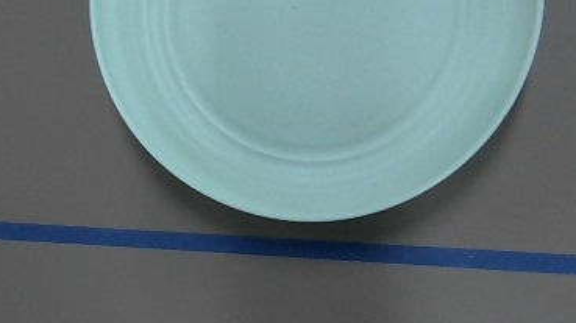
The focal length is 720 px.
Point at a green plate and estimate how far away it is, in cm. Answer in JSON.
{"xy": [317, 3], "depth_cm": 38.7}
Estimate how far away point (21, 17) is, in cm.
41.9
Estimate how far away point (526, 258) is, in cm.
37.2
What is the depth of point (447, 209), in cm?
37.9
